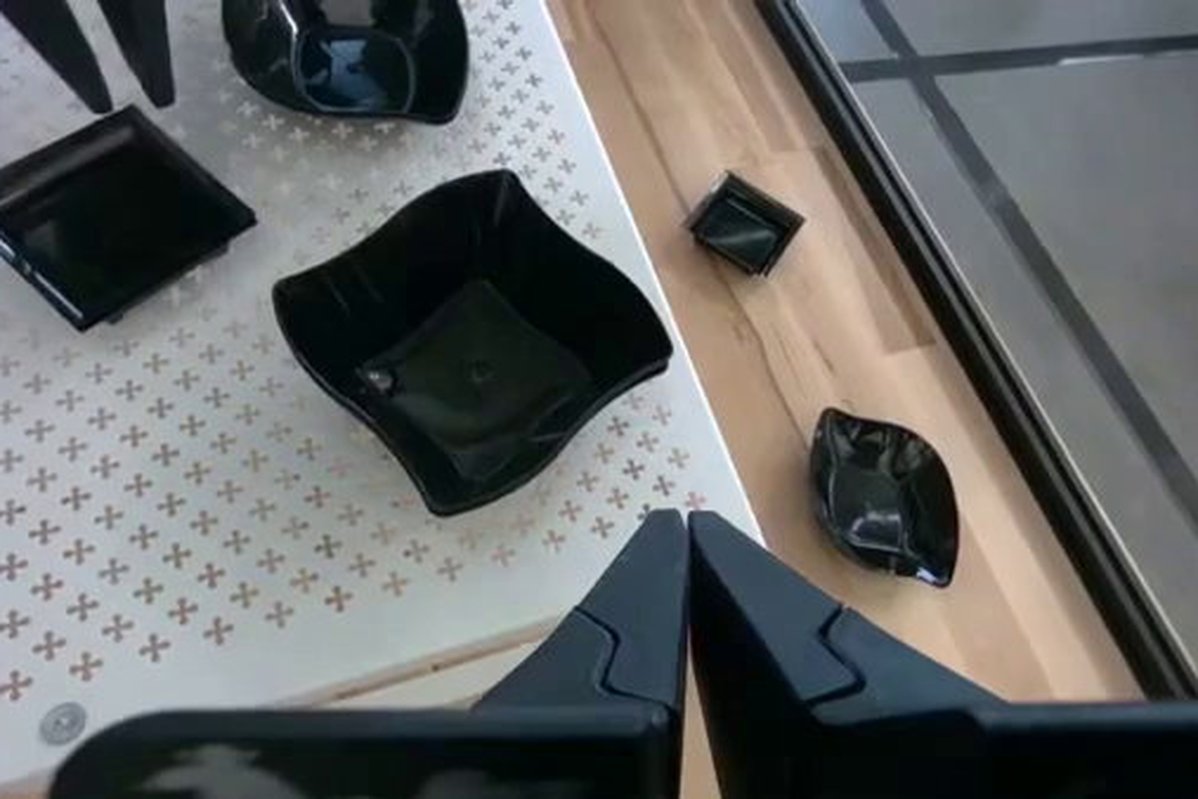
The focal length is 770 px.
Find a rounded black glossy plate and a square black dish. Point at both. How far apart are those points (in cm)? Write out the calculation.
Rounded black glossy plate: at (341, 57), depth: about 27.9 cm
Square black dish: at (105, 213), depth: about 24.4 cm
Offset in the image plane: about 9.1 cm
Depth offset = 27.9 - 24.4 = 3.5 cm
Distance = sqrt(offset in the image plane^2 + depth offset^2) = sqrt(9.1^2 + 3.5^2) = 9.7 cm
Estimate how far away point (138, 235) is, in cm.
24.4
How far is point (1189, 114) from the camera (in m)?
2.144
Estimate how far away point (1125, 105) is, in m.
2.112
